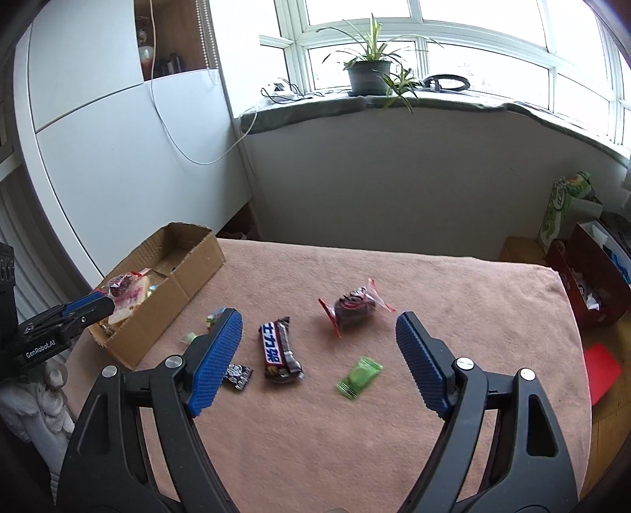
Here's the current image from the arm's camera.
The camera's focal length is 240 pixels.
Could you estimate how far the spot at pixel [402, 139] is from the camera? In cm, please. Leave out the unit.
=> 61.6
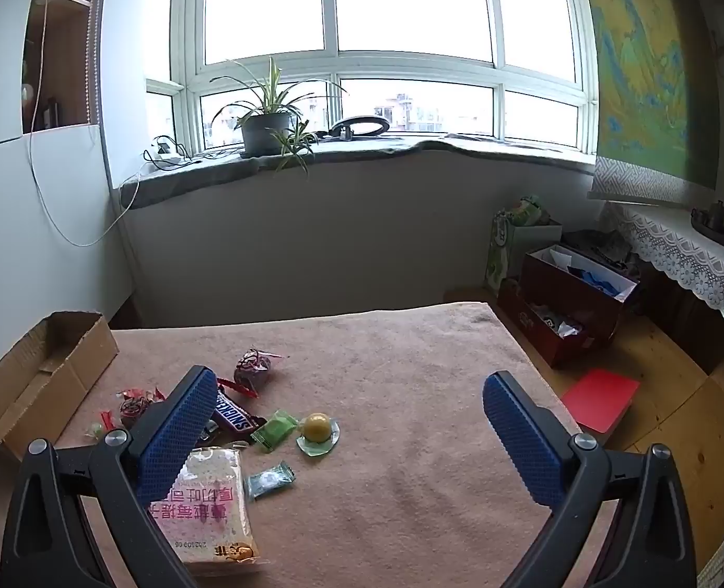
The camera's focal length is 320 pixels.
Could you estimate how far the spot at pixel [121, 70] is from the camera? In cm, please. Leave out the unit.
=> 59.1
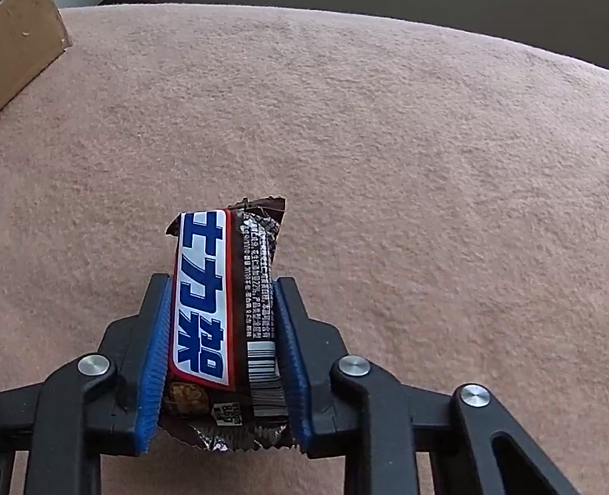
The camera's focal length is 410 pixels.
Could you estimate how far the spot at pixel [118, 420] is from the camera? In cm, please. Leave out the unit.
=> 6.7
